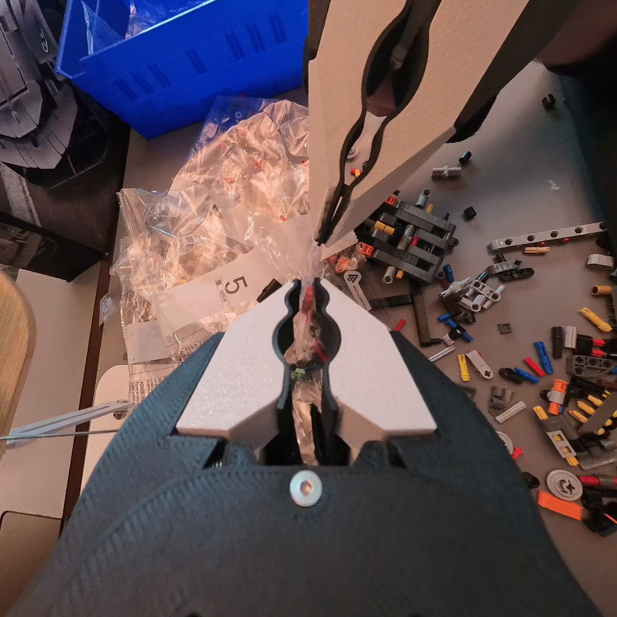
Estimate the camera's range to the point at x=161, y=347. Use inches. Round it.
Approximately 10 inches
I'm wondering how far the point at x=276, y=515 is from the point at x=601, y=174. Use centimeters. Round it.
Approximately 31 centimeters
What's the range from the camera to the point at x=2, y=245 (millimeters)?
Approximately 268 millimeters
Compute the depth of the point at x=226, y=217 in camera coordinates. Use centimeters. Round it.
Approximately 24 centimeters
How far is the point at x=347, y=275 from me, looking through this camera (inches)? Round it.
Approximately 9 inches
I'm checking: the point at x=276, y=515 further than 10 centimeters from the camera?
No
